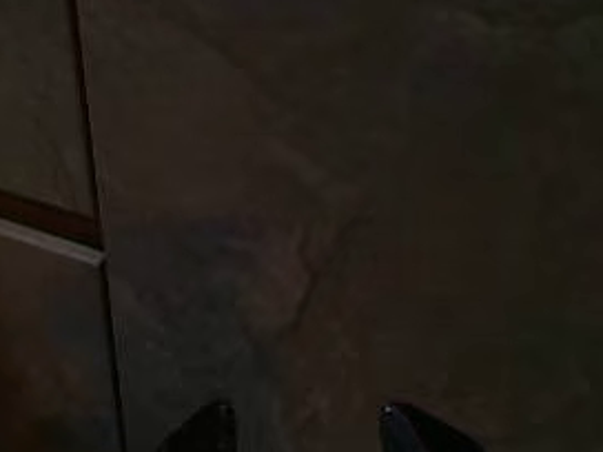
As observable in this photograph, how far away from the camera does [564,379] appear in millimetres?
242

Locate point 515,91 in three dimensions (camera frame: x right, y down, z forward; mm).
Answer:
(45, -28, 196)

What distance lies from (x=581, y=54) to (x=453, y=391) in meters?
0.110

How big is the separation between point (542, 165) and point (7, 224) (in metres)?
0.175

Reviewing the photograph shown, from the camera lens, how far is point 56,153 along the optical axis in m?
0.261

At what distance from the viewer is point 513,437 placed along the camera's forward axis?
26.2 cm

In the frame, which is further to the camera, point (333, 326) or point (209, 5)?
point (333, 326)

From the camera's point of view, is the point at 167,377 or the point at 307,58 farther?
the point at 167,377

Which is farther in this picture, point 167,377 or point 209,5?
point 167,377

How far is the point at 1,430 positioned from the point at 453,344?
0.227m

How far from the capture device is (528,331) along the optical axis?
23.6cm

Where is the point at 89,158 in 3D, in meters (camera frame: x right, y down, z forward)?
(-0.062, -0.020, 0.257)

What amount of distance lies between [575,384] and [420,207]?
0.220 feet

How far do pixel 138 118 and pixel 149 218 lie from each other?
3.5cm

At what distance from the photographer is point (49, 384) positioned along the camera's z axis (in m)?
0.341

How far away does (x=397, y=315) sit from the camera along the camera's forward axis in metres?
0.249

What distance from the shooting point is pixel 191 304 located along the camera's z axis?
0.279m

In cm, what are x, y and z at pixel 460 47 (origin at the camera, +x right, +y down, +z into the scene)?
(3.3, -3.7, 19.5)

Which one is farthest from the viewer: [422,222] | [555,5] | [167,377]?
[167,377]

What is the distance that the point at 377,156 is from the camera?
0.718 feet

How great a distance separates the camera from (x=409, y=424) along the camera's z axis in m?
0.101

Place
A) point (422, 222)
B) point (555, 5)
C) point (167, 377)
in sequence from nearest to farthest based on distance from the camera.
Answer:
point (555, 5), point (422, 222), point (167, 377)

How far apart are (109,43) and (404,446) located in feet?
0.517
